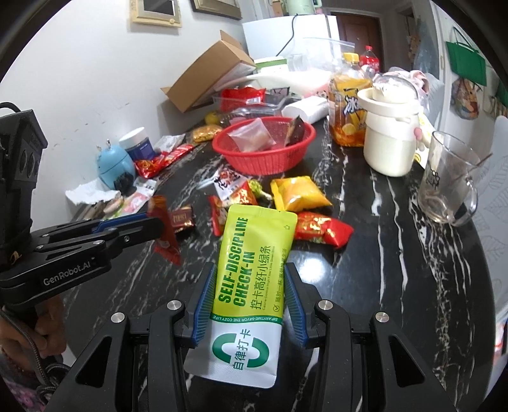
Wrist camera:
required jaw opening for the packet at <293, 193> = 2.4 inches
depth to the packet at <293, 193> = 9.1 inches
the red basket at <279, 159> distance from lens = 10.9 inches
range to the yellow-green drink-mix pouch at <237, 351> = 3.5 inches
the packet at <293, 193> to the red basket at <279, 159> straight line = 2.9 inches
